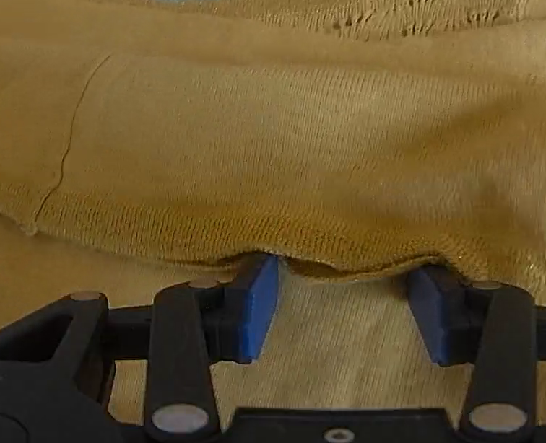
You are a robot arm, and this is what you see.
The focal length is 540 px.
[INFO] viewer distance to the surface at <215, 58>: 206 mm
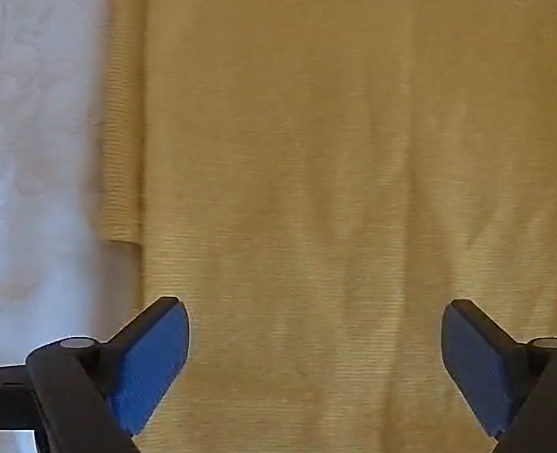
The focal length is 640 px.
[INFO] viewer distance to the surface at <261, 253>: 216 mm
